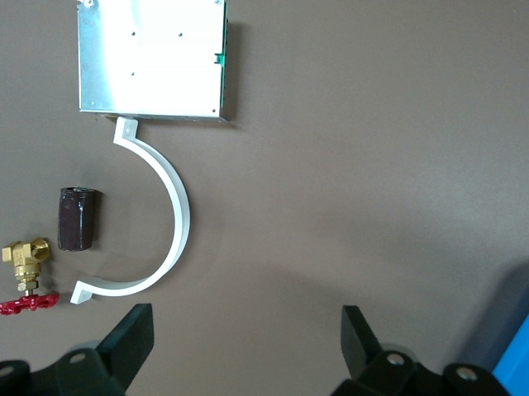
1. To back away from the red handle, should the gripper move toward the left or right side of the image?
right
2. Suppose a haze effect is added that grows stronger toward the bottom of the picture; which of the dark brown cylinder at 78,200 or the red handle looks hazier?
the red handle
